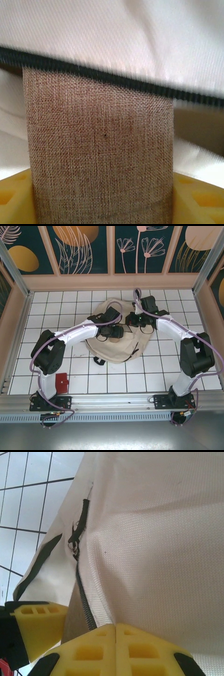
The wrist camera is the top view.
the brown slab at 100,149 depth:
2.6 inches
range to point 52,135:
2.6 inches
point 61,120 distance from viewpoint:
2.6 inches
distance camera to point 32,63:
2.6 inches
